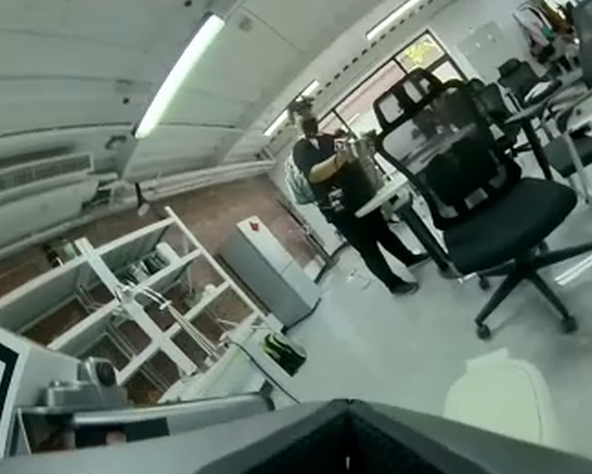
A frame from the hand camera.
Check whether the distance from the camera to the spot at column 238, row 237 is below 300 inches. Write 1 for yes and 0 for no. 1
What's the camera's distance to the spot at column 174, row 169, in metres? Around 4.101 metres.
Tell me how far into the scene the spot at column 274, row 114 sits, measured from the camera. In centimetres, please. Roughly 446.9 centimetres from the viewpoint.
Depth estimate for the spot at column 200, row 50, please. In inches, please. Estimated at 78.0 inches.
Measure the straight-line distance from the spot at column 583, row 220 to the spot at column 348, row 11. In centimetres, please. Straight line: 384.5 centimetres.
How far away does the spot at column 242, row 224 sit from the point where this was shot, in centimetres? Its depth is about 367.7 centimetres.
